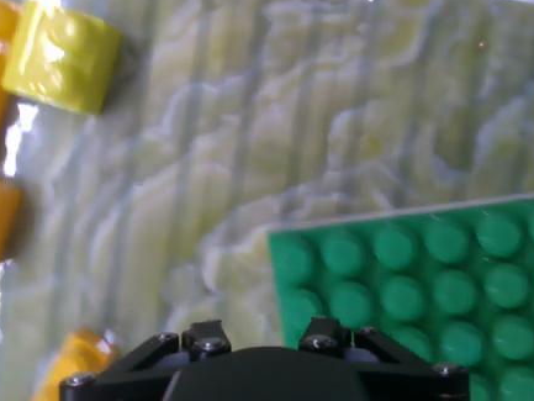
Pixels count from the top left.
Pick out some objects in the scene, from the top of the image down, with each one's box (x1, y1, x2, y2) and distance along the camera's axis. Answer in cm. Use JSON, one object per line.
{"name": "yellow toy block", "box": [1, 1, 121, 115], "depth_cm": 35.8}
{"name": "yellow toy block", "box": [33, 331, 118, 401], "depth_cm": 38.3}

